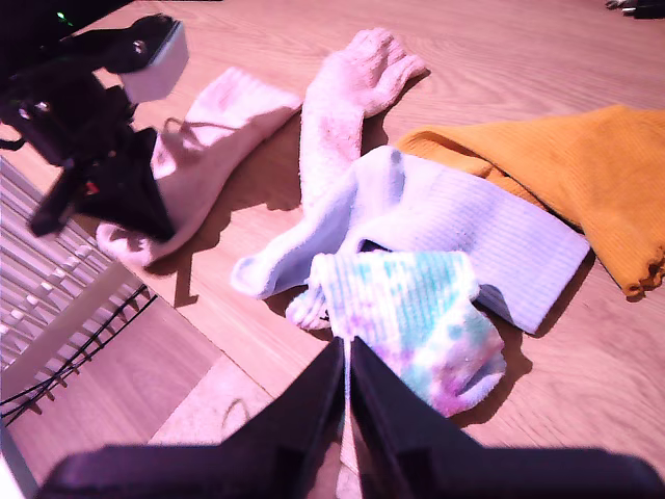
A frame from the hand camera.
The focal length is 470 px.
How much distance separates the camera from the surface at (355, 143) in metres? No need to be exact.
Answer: 0.37
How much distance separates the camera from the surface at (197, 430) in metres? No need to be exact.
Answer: 1.09
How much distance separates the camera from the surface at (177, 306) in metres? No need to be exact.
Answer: 0.35
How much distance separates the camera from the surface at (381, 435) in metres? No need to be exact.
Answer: 0.08
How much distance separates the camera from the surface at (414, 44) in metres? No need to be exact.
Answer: 0.44
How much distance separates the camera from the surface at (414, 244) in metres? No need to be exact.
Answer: 0.27
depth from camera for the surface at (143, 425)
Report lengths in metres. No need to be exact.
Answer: 1.16
